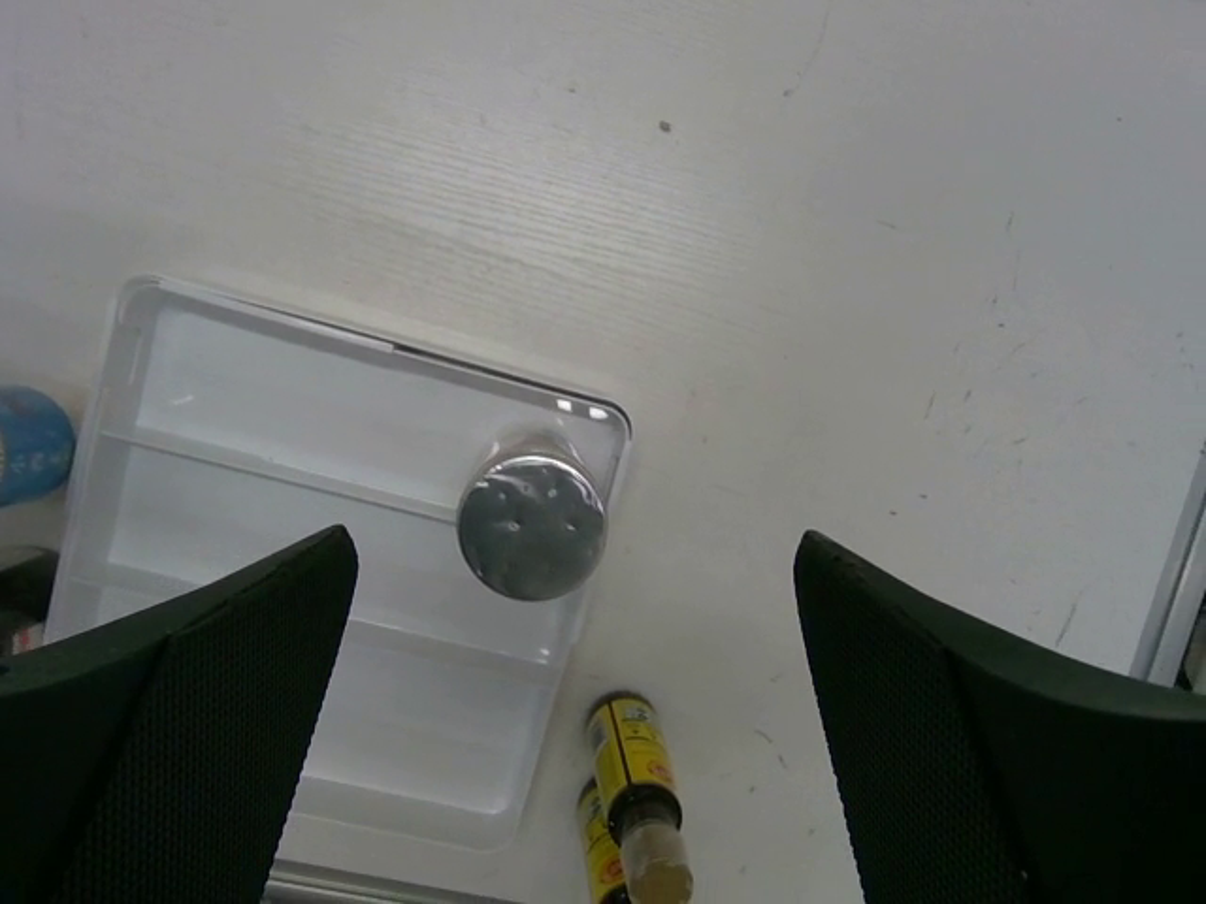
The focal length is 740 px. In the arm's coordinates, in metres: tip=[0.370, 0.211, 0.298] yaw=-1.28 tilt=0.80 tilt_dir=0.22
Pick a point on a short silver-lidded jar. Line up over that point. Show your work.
Short silver-lidded jar: at (534, 516)
Where the gripper would land: (561, 476)
Gap right in the image ≈ -0.011 m
Gap up in the image ≈ -0.015 m
Image right, in the arm's axes = (cos(yaw), sin(yaw)) = (cos(-1.28), sin(-1.28)) = (0.287, -0.958)
Image up, in the arm's axes = (-sin(yaw), cos(yaw)) = (0.958, 0.287)
Move = gap right × image right + gap up × image up = -0.011 × (0.287, -0.958) + (-0.015) × (0.958, 0.287) = (-0.018, 0.006) m
Target = tip + move = (0.370, 0.211) + (-0.018, 0.006) = (0.352, 0.217) m
Length of the move = √((-0.018)² + 0.006²) = 0.019 m
Lined up before moving (within 0.02 m)? 0.019 < 0.02, so yes
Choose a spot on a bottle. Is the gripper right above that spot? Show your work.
Bottle: at (634, 776)
Where the gripper would land: (561, 476)
Gap right in the image ≈ 0.037 m
Gap up in the image ≈ -0.154 m
Image right, in the arm's axes = (cos(yaw), sin(yaw)) = (cos(-1.28), sin(-1.28)) = (0.287, -0.958)
Image up, in the arm's axes = (-sin(yaw), cos(yaw)) = (0.958, 0.287)
Move = gap right × image right + gap up × image up = 0.037 × (0.287, -0.958) + (-0.154) × (0.958, 0.287) = (-0.137, -0.080) m
Target = tip + move = (0.370, 0.211) + (-0.137, -0.080) = (0.233, 0.131) m
Length of the move = √((-0.137)² + (-0.080)²) = 0.159 m
Lined up (within 0.02 m)? 0.159 ≥ 0.02, so no
